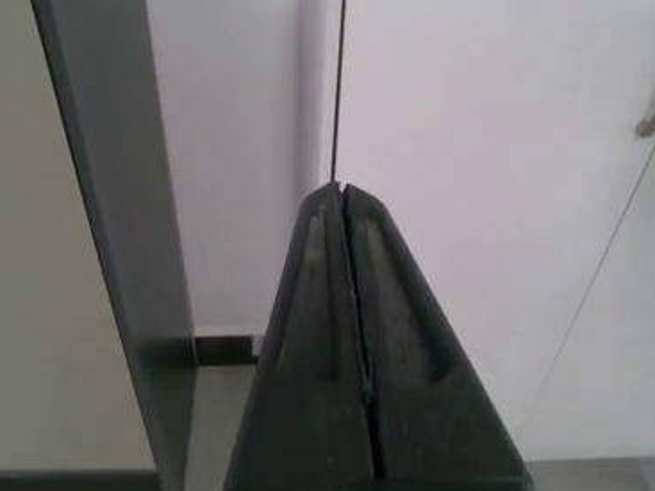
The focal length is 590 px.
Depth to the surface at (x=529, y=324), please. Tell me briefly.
Roughly 52.1 cm.
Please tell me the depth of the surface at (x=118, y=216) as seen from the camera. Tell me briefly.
Approximately 46.6 cm.
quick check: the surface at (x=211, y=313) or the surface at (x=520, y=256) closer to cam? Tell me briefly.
The surface at (x=520, y=256) is closest.
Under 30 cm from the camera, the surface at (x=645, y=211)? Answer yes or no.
no
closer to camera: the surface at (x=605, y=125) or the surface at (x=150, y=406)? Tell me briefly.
Going with the surface at (x=605, y=125).
